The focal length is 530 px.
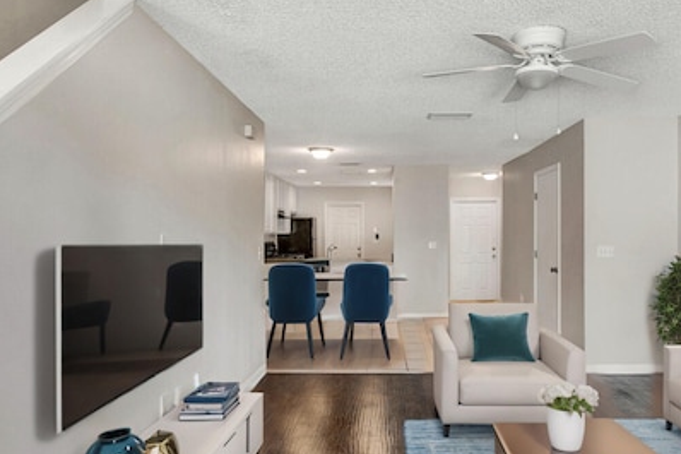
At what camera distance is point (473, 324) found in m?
3.89

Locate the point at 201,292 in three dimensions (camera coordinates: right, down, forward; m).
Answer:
(-0.81, 0.39, 3.17)

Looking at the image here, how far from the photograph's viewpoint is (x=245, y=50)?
3353 millimetres

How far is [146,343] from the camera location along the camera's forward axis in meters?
2.50

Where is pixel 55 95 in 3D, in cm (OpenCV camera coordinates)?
(-105, -49, 207)

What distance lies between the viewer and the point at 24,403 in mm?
1853

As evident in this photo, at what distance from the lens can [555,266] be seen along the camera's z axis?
19.3 ft

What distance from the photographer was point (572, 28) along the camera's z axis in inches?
113

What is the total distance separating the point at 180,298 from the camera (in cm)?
289

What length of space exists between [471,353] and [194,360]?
6.65 ft

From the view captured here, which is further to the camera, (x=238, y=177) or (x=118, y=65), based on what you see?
(x=238, y=177)

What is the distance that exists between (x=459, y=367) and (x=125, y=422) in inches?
85.4

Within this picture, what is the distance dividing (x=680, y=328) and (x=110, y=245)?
15.3 ft

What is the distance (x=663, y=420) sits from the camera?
360 cm

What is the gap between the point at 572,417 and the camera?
93.4 inches

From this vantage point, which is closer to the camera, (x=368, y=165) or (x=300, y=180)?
(x=368, y=165)

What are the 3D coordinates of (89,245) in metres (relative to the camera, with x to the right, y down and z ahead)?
(-0.96, 0.08, 2.12)

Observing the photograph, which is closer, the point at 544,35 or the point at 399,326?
the point at 544,35

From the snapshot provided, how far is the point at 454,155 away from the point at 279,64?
433 centimetres

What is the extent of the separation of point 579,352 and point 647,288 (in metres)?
2.08

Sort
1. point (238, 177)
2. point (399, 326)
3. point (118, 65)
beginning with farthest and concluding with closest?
point (399, 326) → point (238, 177) → point (118, 65)

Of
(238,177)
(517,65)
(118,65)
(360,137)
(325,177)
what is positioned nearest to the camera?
(118,65)

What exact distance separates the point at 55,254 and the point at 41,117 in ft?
1.64
